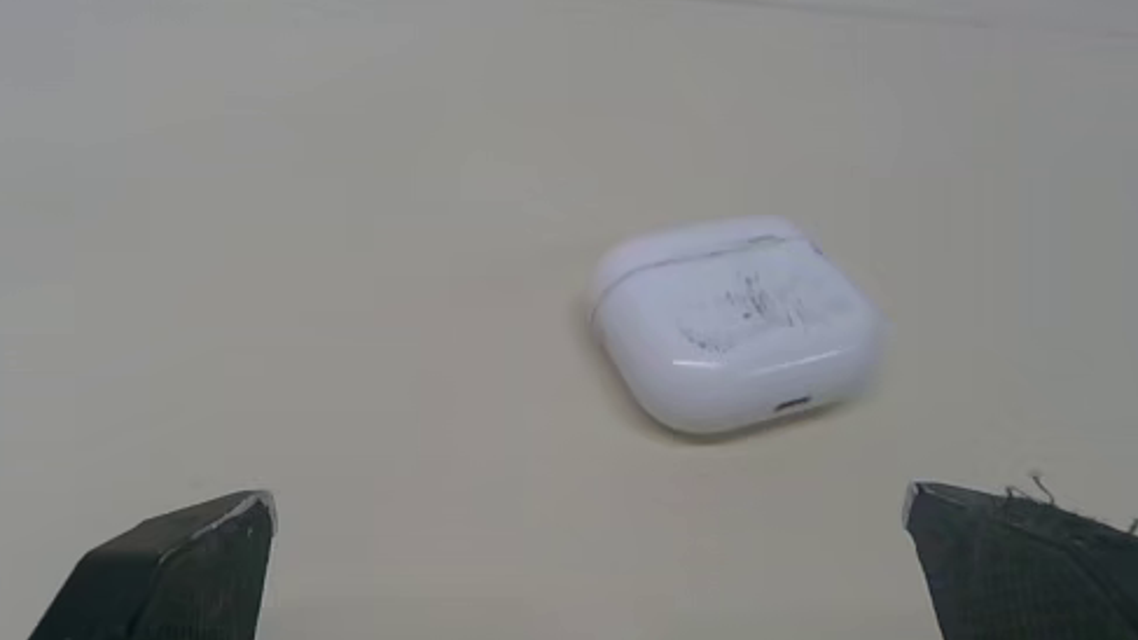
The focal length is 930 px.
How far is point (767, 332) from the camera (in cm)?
16.3
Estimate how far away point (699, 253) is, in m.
0.17
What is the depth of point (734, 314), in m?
0.16
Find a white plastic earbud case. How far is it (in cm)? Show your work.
Location: (727, 323)
Edge pixels: (609, 354), (855, 289)
Size in the image = sqrt((855 - 609)^2 + (354 - 289)^2) = 254 px
Real size: about 4.7 cm
Distance from the camera = focal length * real size / size in the image = 930 * 4.7 / 254 = 17.2 cm
